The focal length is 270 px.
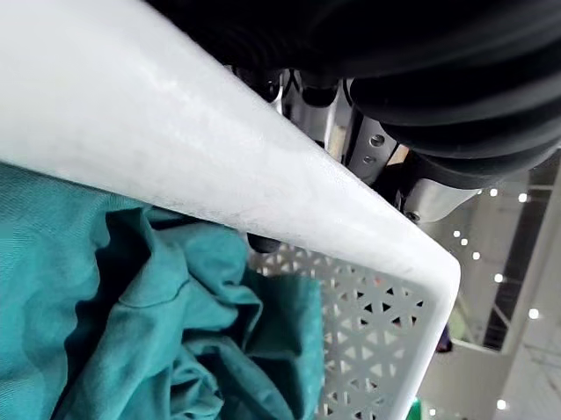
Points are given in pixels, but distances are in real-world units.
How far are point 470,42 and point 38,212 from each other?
0.094 meters

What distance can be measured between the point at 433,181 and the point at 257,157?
0.063 m

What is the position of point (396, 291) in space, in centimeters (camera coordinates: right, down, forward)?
(6.1, 4.3, 13.8)

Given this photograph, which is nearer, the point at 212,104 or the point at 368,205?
the point at 212,104

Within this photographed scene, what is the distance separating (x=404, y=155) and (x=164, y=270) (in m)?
0.097

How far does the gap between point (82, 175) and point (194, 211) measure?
0.94 inches

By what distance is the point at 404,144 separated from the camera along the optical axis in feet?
0.217

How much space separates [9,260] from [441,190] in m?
0.123

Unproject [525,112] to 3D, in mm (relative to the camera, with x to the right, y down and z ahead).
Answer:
(43, -17, 46)

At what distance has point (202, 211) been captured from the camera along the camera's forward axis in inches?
2.67

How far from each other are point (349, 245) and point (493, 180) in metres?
0.045

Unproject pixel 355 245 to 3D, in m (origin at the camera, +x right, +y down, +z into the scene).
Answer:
(0.026, 0.012, 0.090)

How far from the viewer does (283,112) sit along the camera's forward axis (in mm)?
107

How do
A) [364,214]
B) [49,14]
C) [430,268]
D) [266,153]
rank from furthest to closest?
[430,268]
[364,214]
[266,153]
[49,14]

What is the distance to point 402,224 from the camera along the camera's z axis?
9.8cm

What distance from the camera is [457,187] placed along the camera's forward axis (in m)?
0.085

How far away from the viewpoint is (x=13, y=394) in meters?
0.075

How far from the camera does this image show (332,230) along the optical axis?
82 millimetres

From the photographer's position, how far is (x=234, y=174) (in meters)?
0.062

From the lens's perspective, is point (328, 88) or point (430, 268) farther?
point (430, 268)

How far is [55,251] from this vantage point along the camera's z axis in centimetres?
7.3

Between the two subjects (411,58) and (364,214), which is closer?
(411,58)

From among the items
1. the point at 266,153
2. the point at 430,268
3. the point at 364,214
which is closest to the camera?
the point at 266,153
